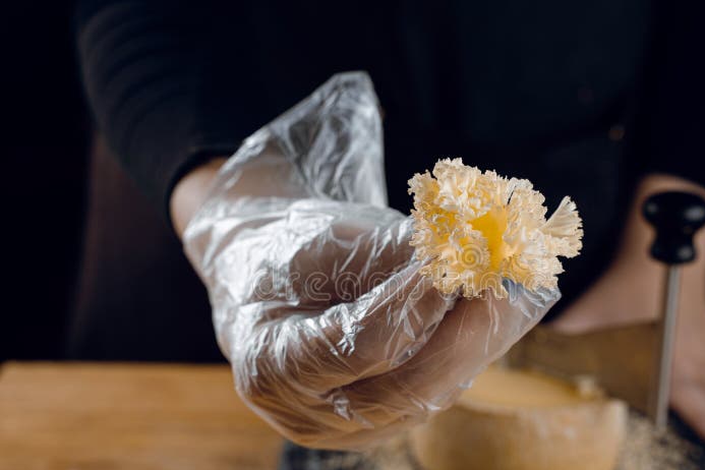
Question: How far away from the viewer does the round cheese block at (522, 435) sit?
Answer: About 642 mm from the camera.

